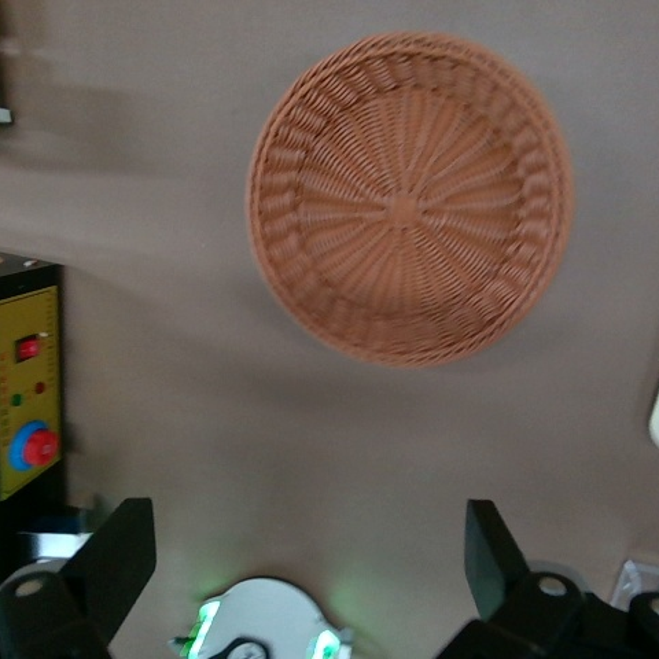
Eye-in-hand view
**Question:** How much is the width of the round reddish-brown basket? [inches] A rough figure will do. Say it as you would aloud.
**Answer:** eleven inches

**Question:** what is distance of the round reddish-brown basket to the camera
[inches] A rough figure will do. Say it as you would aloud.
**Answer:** twenty inches

